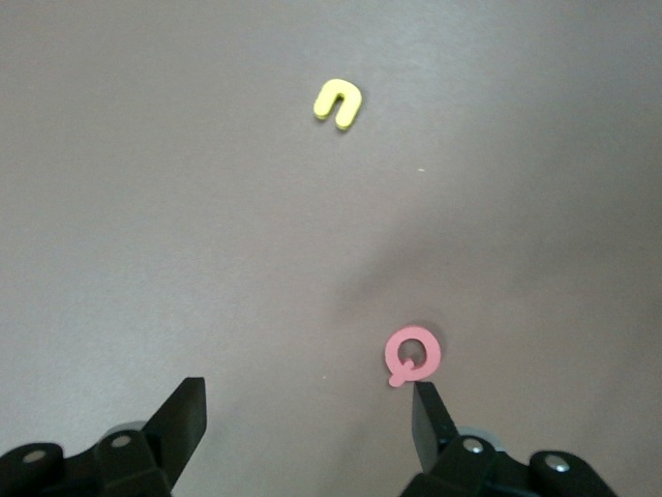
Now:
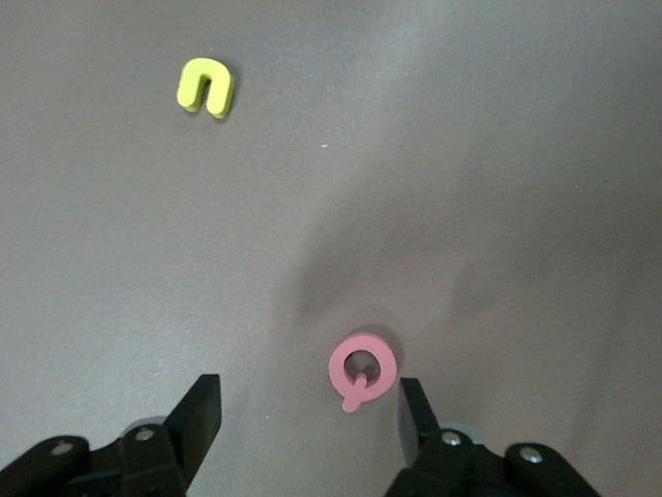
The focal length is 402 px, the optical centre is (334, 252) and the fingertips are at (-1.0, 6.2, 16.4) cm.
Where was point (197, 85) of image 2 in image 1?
[332, 100]
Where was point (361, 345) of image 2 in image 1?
[415, 334]
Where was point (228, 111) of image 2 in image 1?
[350, 125]
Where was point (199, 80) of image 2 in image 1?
[335, 96]
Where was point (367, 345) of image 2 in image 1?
[419, 335]
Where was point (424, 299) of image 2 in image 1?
[473, 307]
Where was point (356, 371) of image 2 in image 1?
[404, 355]
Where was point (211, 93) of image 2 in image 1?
[342, 109]
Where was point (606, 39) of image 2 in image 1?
out of view
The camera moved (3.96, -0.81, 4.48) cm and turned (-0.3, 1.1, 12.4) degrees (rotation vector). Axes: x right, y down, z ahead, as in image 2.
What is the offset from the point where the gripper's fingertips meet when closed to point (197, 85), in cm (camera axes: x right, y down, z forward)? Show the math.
Same point in image 1: (332, 100)
Lens distortion: small
Without the rotation = (332, 100) rotated by (0.3, -1.1, -12.4) degrees = (291, 102)
Disparity in x = 291 − 197 = 94 px
Pixels from centre = 291 − 334 = -43 px
Depth = (focal length × move right − pixels from centre × move ahead) / disparity = (402 × 3.96 − (-43) × 4.48) / 94 = (1591.92 − (-192.64)) / 94 = 1784.56 / 94 = 19.0 cm
Right of the camera = (x − centre x) × depth / focal length = (197 − 334) × 19.0 / 402 = -6.5 cm
Down from the camera = (y − centre y) × depth / focal length = (85 − 252) × 19.0 / 402 = -7.9 cm
From the fingertips = (right, down, depth) − fingertips = (-6.5, -7.9, 19.0) − (-1.0, 6.2, 16.4) = (-5.5, -14.1, 2.6) cm
Would closing now pinch that exact spot? no
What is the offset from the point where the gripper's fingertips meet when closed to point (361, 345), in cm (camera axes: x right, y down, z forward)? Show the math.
Same point in image 1: (415, 334)
Lens distortion: small
Without the rotation = (415, 334) rotated by (0.3, -1.1, -12.4) degrees = (422, 313)
Disparity in x = 422 − 361 = 61 px
Pixels from centre = 422 − 334 = 88 px
Depth = (focal length × move right − pixels from centre × move ahead) / disparity = (402 × 3.96 − 88 × 4.48) / 61 = (1591.92 − 394.24) / 61 = 1197.68 / 61 = 19.6 cm
Right of the camera = (x − centre x) × depth / focal length = (361 − 334) × 19.6 / 402 = 1.3 cm
Down from the camera = (y − centre y) × depth / focal length = (345 − 252) × 19.6 / 402 = 4.5 cm
From the fingertips = (right, down, depth) − fingertips = (1.3, 4.5, 19.6) − (-1.0, 6.2, 16.4) = (2.3, -1.7, 3.2) cm
Would closing now pinch that exact spot? no
